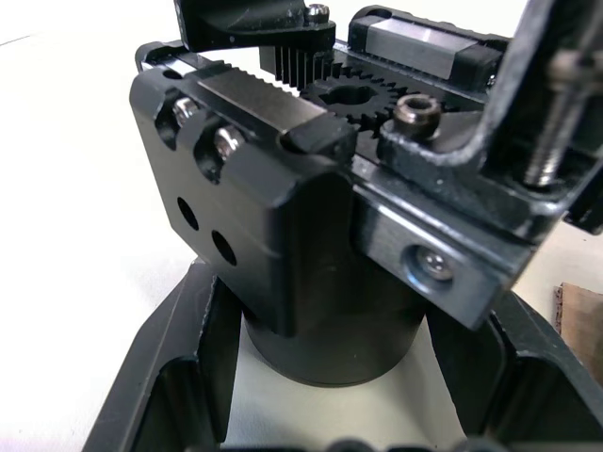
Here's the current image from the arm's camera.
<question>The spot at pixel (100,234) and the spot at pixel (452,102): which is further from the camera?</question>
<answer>spot at pixel (100,234)</answer>
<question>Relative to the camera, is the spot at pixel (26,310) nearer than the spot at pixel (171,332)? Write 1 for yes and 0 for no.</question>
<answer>0</answer>
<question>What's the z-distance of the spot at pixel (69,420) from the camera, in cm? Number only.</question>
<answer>8.2</answer>
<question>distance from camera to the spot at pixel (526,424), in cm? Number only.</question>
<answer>6.0</answer>
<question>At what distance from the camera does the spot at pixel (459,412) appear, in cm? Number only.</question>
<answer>7.2</answer>
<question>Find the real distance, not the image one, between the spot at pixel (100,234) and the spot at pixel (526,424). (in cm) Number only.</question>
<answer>12.3</answer>
